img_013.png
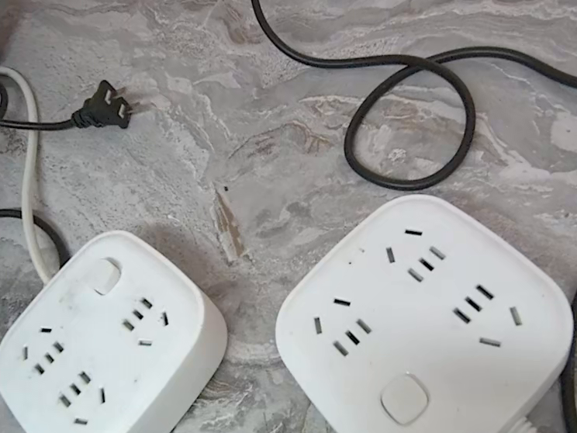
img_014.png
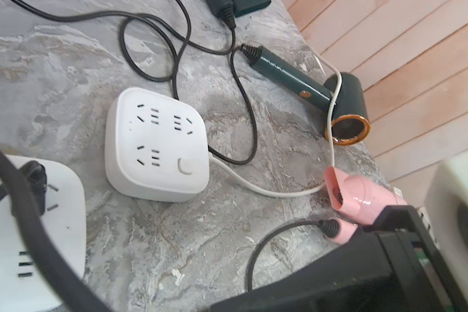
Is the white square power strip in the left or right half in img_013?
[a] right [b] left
a

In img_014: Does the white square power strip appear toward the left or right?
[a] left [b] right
a

